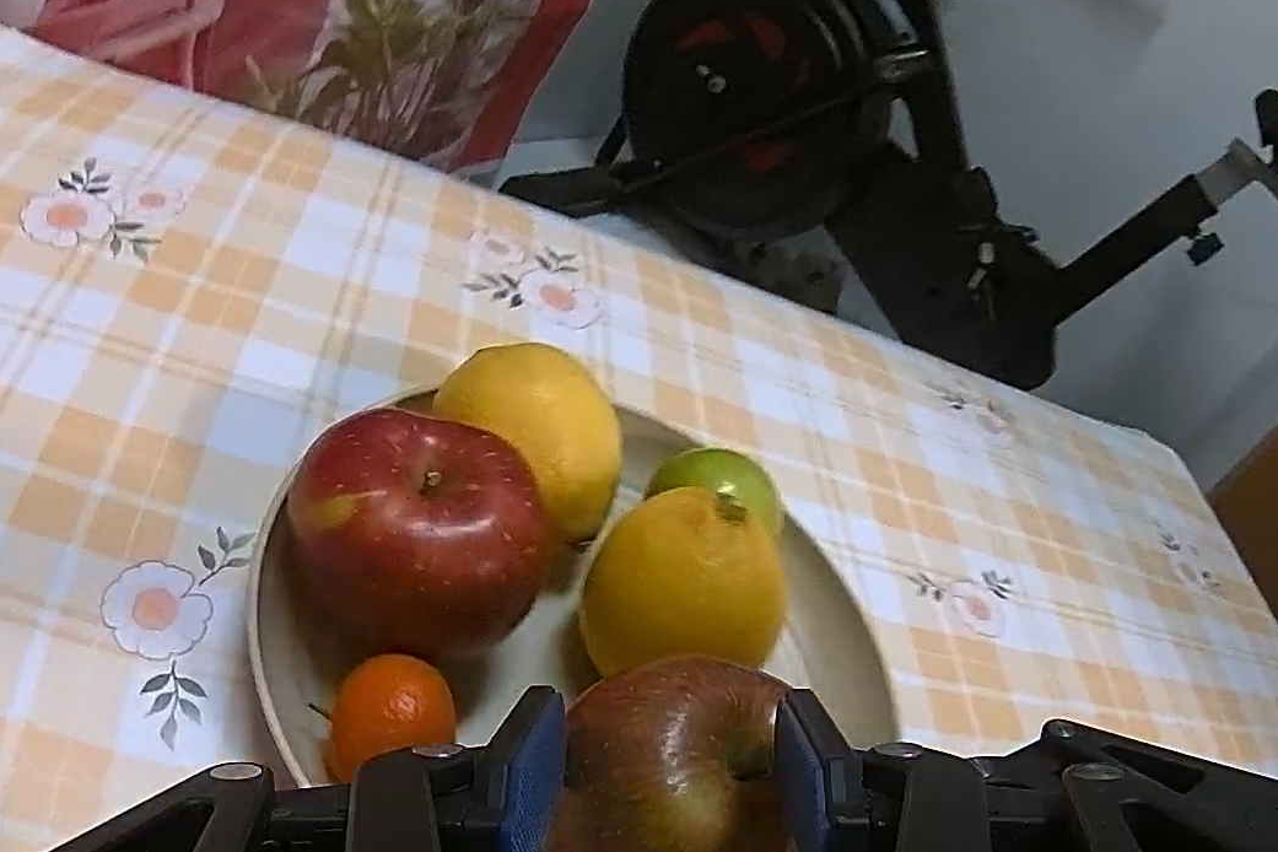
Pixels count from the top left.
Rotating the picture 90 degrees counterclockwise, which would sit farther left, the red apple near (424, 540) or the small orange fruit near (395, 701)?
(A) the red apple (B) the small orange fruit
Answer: A
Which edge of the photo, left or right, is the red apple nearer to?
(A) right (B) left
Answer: B
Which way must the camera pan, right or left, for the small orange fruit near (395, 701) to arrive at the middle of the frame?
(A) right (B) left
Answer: B
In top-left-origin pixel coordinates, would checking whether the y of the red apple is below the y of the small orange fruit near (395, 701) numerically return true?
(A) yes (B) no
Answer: A
